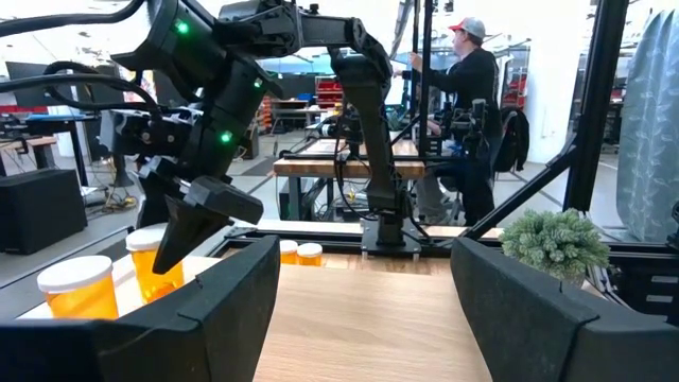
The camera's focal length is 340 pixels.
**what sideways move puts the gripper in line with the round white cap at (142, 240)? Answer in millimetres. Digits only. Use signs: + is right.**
-190

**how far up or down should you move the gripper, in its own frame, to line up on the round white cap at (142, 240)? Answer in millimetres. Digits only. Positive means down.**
89

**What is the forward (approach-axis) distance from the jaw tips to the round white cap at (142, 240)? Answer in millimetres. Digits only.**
177

